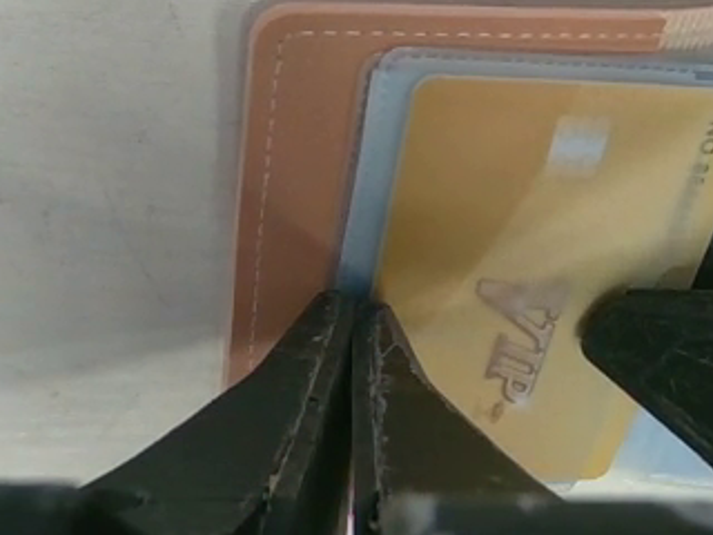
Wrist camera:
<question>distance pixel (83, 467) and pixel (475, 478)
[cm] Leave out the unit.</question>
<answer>9.9</answer>
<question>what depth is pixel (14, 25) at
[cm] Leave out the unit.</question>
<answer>11.3</answer>
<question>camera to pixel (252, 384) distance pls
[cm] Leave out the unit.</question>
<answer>10.5</answer>
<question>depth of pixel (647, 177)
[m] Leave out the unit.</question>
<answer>0.146</answer>
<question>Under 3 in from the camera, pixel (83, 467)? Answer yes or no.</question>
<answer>no</answer>
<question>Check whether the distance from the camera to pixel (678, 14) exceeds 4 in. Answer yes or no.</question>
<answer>yes</answer>
